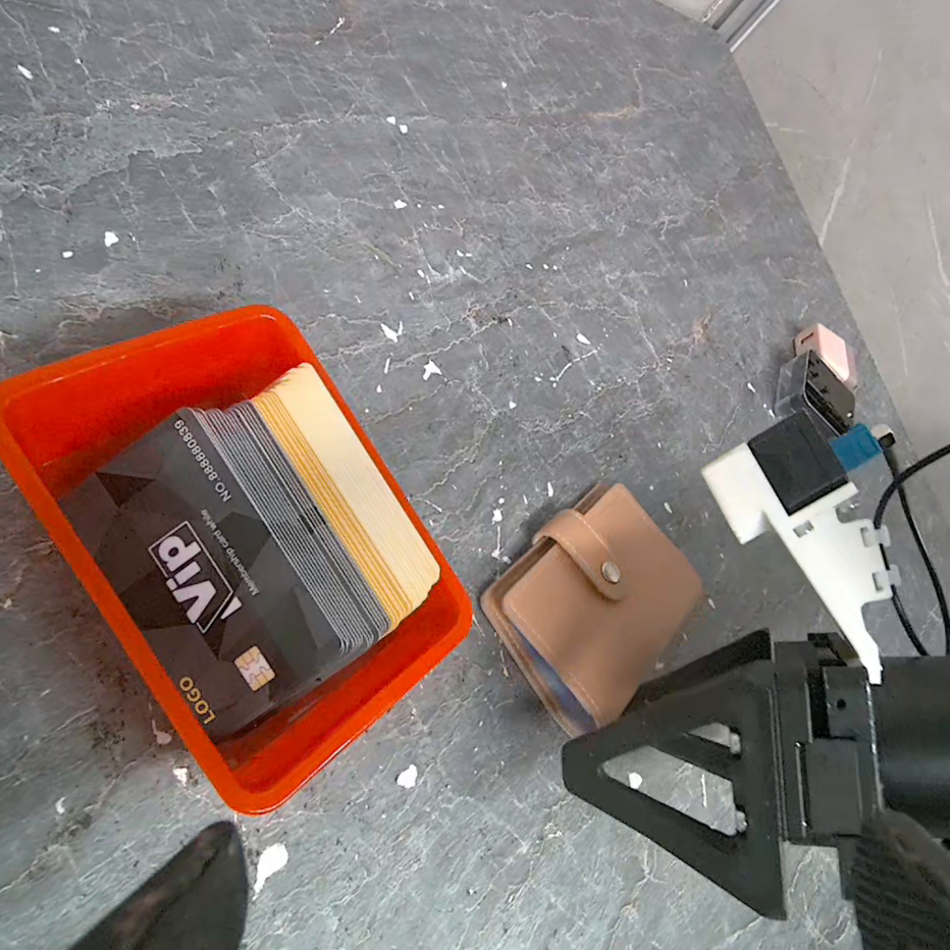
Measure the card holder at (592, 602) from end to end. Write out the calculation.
True size: about 7.7 cm
Edge pixels: (535, 539), (649, 673)
Apparent size = sqrt((649 - 535)^2 + (673 - 539)^2) = 176 px
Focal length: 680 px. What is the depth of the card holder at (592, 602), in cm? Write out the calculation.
Depth = focal length * true size / apparent size = 680 * 7.7 / 176 = 29.8 cm
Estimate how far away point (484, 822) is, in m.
0.26
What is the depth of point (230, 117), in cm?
30.9
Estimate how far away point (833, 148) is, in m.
0.72
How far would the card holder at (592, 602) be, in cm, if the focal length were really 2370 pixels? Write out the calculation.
Depth = focal length * true size / apparent size = 2370 * 7.7 / 176 = 103.7 cm
